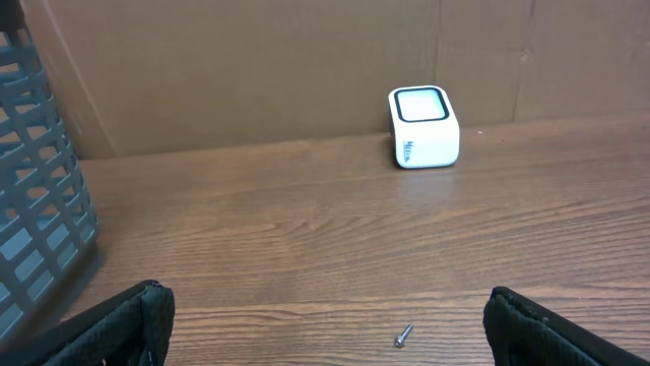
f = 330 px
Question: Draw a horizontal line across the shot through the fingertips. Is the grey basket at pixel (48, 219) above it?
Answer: Yes.

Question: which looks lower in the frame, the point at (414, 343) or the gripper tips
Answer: The point at (414, 343).

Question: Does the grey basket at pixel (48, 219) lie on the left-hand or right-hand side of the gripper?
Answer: Left.

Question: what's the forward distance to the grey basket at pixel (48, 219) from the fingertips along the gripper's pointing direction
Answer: 7.0 in.

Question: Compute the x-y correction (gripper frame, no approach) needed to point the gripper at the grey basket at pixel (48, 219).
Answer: Left 9.8 in; down 3.3 in.

